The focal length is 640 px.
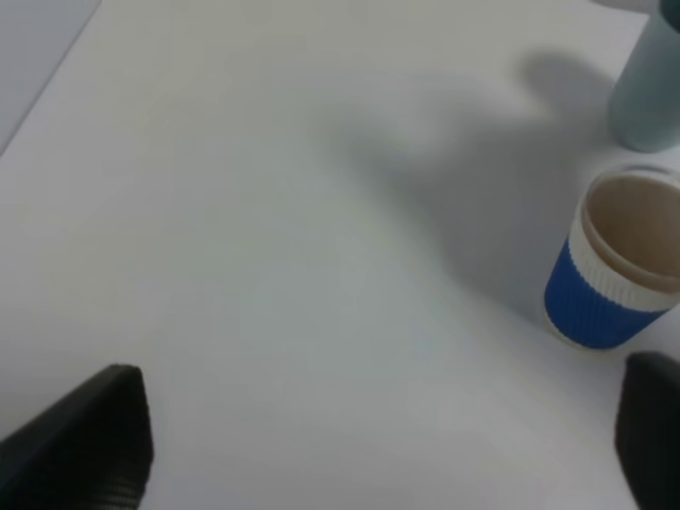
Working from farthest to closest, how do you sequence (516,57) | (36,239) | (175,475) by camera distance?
(516,57), (36,239), (175,475)

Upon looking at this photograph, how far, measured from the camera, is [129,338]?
0.437m

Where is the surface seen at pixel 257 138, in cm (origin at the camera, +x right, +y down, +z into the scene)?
(-6.8, -9.5, 54.5)

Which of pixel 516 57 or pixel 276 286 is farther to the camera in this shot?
pixel 516 57

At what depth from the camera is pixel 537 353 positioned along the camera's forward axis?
0.432 m

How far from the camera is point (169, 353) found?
431mm

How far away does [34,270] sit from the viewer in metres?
0.468

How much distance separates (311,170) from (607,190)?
23.4 centimetres

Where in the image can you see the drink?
(615,271)

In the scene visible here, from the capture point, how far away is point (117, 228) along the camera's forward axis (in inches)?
19.28

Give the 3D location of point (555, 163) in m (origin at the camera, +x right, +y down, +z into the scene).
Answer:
(0.177, -0.072, 0.532)

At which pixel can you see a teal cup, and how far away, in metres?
(650,86), 0.492 metres

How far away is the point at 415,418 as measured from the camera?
15.97 inches

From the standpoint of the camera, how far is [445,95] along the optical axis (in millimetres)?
578

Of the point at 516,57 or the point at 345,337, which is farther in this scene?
the point at 516,57

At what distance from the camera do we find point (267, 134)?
548mm

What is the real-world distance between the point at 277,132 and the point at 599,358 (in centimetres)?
30.6

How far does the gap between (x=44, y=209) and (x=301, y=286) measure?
0.211m

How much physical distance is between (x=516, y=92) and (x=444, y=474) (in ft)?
1.146
